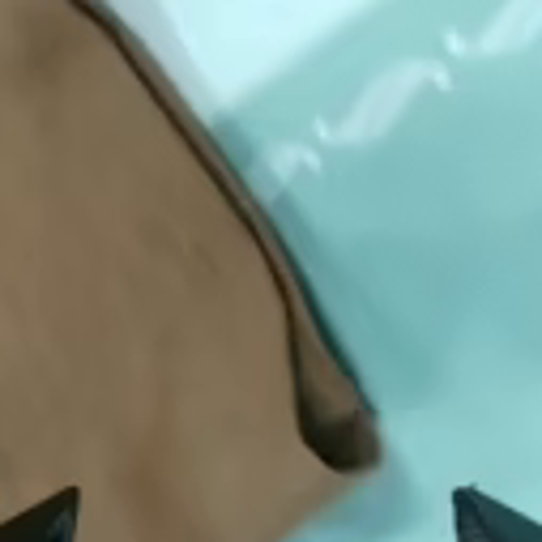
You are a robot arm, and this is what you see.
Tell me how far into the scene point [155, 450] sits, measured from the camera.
0.273 metres
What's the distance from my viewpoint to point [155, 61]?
0.234 metres
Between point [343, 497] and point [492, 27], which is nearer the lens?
point [492, 27]
